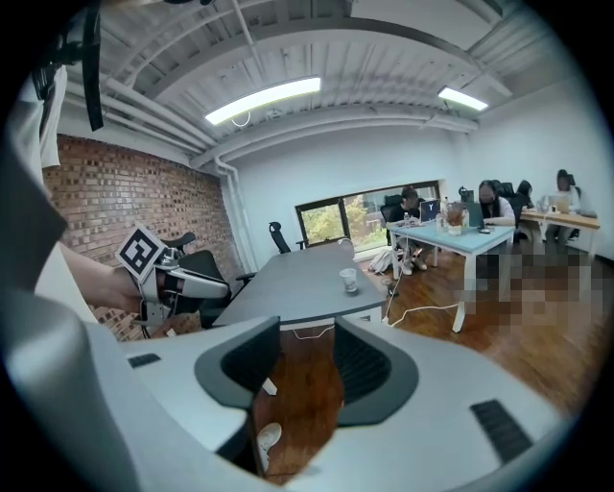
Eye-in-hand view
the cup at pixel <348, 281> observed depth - 2.0 ft
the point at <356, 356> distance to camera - 0.2 ft
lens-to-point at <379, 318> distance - 1.8 ft
